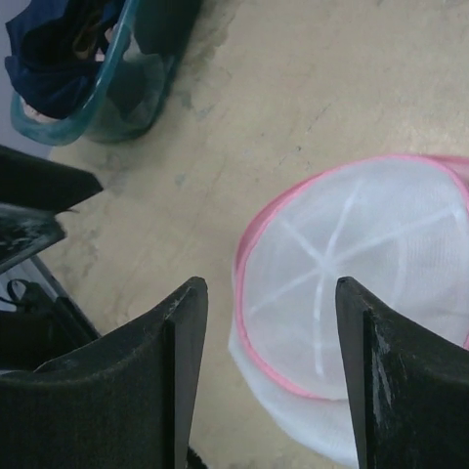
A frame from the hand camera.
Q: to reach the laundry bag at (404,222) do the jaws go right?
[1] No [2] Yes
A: [2] Yes
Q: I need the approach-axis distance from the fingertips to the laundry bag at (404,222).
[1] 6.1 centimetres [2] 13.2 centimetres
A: [1] 6.1 centimetres
